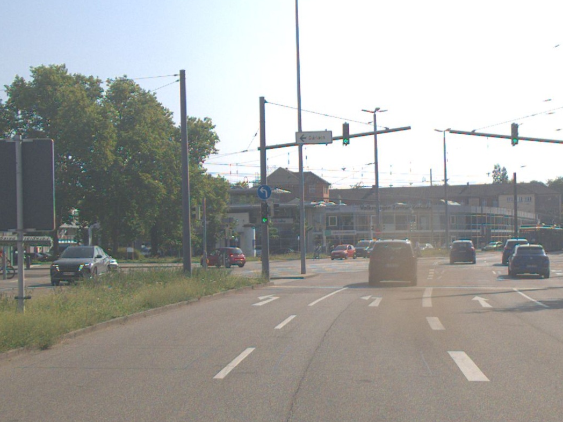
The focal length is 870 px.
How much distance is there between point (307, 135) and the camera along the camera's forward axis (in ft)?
117

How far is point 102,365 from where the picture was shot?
11.3 m

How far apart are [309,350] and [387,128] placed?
23.8m

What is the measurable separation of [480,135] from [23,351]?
1048 inches

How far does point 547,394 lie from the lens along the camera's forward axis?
8986 mm

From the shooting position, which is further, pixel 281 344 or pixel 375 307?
pixel 375 307

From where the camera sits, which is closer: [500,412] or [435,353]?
[500,412]

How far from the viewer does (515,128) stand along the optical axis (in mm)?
35027

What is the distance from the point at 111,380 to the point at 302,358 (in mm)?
2949

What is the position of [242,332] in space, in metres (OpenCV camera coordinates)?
(-0.70, 2.04, 15.27)

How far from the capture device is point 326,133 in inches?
1401

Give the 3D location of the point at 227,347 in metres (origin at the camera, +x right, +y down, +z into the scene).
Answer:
(-0.82, 1.98, 13.21)

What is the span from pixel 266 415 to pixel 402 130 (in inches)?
1125

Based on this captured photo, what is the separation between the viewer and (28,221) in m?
16.0

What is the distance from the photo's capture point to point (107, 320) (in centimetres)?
1605

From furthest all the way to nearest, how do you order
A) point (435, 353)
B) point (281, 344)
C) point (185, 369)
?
point (281, 344) > point (435, 353) > point (185, 369)

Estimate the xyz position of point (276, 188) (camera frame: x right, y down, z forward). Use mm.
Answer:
(-200, -898, 35766)

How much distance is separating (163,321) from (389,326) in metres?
4.54

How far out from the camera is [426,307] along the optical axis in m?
21.3

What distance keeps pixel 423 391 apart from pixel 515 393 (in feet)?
3.20

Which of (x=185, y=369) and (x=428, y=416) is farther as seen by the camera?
(x=185, y=369)

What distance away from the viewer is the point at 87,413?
8.05 m

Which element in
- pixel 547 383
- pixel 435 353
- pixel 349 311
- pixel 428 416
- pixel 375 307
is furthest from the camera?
pixel 375 307
